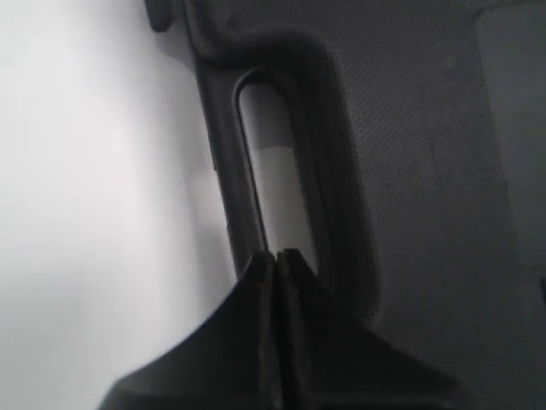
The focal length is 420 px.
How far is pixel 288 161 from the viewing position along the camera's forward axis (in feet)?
0.69

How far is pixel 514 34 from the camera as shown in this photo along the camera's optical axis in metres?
0.17

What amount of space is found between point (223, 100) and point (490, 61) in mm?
106

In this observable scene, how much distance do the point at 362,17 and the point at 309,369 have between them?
13.5 cm

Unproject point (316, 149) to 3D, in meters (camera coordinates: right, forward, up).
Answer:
(0.018, 0.172, 0.015)

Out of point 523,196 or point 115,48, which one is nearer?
point 523,196

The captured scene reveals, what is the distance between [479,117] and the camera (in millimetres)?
166

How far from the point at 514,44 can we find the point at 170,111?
15.0 cm

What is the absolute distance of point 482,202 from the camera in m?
0.17

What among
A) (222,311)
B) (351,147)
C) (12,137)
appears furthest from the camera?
(12,137)

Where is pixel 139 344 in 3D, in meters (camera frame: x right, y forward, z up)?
(-0.062, 0.197, -0.074)

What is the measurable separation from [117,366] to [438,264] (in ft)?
0.49

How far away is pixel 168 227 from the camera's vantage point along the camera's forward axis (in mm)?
201

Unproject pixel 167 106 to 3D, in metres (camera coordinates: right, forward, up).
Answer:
(-0.050, 0.201, 0.038)

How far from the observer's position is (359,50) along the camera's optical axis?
0.517 feet

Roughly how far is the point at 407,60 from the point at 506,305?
104mm

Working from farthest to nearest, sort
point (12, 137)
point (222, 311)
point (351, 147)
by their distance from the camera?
point (12, 137), point (351, 147), point (222, 311)

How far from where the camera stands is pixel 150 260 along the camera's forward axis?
19.9 centimetres

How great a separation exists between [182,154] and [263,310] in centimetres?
13.2

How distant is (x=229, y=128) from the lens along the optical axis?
16.8 cm

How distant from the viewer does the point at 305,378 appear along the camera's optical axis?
0.06m

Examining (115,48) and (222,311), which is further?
(115,48)

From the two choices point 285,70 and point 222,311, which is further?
point 285,70
